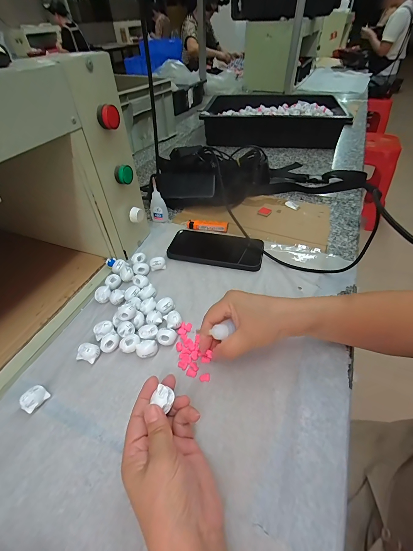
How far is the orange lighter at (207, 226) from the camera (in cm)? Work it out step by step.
Edge pixels: (186, 224), (227, 227)
Real span: about 8.3 cm
Span in the image = sqrt((227 - 186)^2 + (227 - 224)^2) = 41 px
Focal length: about 260 px
Depth = focal length * real span / span in the image = 260 * 8.3 / 41 = 52.6 cm
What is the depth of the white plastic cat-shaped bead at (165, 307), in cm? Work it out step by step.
Edge pixels: (157, 310), (172, 299)
Real span: about 2.7 cm
Span in the image = sqrt((172 - 157)^2 + (310 - 299)^2) = 19 px
Depth = focal length * real span / span in the image = 260 * 2.7 / 19 = 36.9 cm
